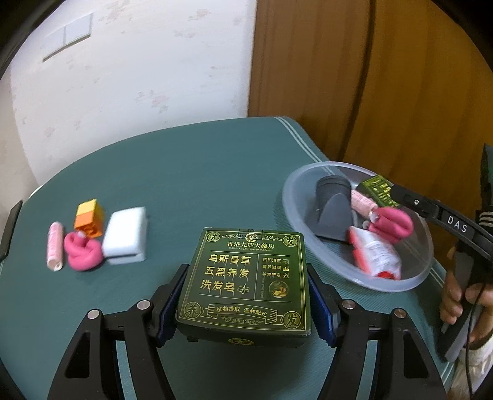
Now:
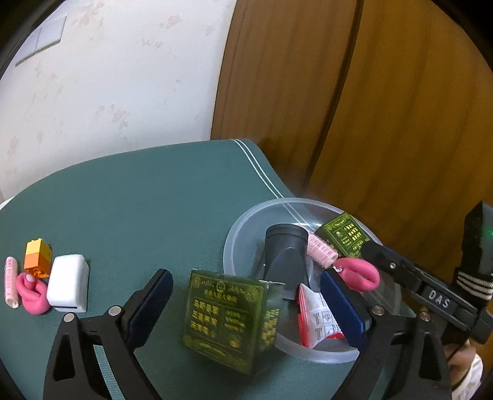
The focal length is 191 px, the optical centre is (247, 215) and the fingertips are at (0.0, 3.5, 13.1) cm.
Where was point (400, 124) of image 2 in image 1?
[418, 100]
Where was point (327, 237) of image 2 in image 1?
[367, 192]
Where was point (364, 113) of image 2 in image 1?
[387, 93]
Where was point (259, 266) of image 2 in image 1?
[311, 212]
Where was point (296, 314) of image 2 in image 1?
[351, 251]
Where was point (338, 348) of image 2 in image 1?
[396, 276]
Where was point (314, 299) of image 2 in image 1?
[366, 236]
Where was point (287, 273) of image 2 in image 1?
[337, 216]
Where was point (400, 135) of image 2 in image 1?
[419, 109]
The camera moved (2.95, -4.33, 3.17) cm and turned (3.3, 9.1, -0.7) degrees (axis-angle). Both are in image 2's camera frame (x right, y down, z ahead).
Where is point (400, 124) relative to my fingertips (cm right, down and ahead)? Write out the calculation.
Same point in image 1: (418, 100)
Lens distortion: too large to triangulate
Estimated depth ≈ 17.2 cm
Right of the camera ≈ 20.5 cm
Down from the camera ≈ -12.2 cm
From the fingertips = (right, down, depth) − fingertips = (20.5, -12.2, 17.2) − (0.0, 3.5, 13.1) = (20.5, -15.7, 4.1) cm
Between the fingers? no
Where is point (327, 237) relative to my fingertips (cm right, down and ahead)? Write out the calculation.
Same point in image 1: (367, 192)
Lens distortion: too large to triangulate
Estimated depth ≈ 21.8 cm
Right of the camera ≈ 9.8 cm
Down from the camera ≈ 2.7 cm
From the fingertips = (right, down, depth) − fingertips = (9.8, 2.7, 21.8) − (0.0, 3.5, 13.1) = (9.8, -0.8, 8.7) cm
Between the fingers? no
